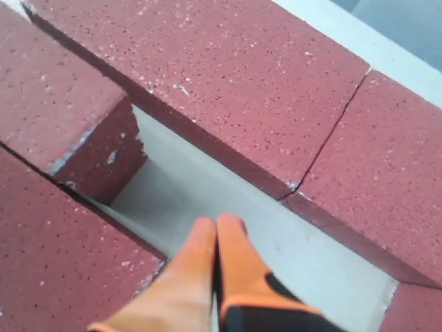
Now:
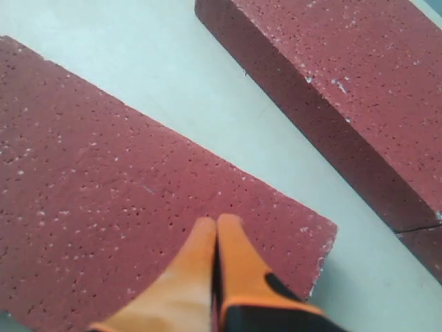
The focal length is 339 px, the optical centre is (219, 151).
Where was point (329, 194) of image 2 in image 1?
[212, 182]
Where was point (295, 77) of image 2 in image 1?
[138, 90]
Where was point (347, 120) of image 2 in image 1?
[193, 120]
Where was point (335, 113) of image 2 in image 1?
[182, 116]
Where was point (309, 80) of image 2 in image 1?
[151, 91]
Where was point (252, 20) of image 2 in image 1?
[83, 44]
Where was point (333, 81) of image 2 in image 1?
[174, 86]
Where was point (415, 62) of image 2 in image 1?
[252, 44]
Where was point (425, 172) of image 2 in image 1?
[272, 149]
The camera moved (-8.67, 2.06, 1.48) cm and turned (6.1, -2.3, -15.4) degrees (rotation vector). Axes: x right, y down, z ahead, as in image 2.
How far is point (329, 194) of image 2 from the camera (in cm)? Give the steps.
Same point in image 1: (212, 182)
Lens distortion: small
Corrected for the turn = (212, 182) rotated by (-6.1, 2.3, 15.4) degrees = (212, 217)
Parallax in x = 212 - 329 = -117 px
Pixels from centre = 212 - 219 = -7 px
Depth = (focal length * move right - pixels from centre * move ahead) / parallax = (339 * (-8.67) - (-7) * 1.48) / (-117) = (-2939.13 - (-10.36)) / (-117) = -2928.77 / (-117) = 25.0 cm
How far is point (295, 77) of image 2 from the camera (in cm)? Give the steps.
Same point in image 1: (138, 90)
Lens distortion: small
Corrected for the turn = (138, 90) rotated by (-6.1, 2.3, 15.4) degrees = (167, 110)
Parallax in x = 167 - 295 = -128 px
Pixels from centre = 167 - 219 = -52 px
Depth = (focal length * move right - pixels from centre * move ahead) / parallax = (339 * (-8.67) - (-52) * 1.48) / (-128) = (-2939.13 - (-76.96)) / (-128) = -2862.17 / (-128) = 22.4 cm
